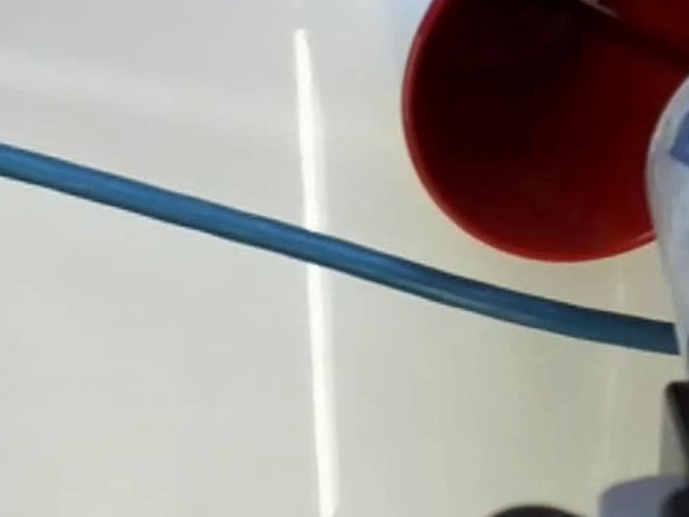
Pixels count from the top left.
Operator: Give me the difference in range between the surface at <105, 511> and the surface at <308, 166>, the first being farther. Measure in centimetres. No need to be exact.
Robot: 7 centimetres.
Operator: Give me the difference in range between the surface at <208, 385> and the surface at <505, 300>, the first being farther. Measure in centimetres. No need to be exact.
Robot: 14 centimetres.
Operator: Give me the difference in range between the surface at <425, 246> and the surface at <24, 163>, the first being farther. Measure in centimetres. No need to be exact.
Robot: 10 centimetres.
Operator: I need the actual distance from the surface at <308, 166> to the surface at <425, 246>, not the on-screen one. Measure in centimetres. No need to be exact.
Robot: 5 centimetres.
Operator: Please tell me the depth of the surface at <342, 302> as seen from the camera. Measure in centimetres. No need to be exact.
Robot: 42 centimetres.
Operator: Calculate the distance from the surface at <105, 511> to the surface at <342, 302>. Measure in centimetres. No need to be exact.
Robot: 13 centimetres.
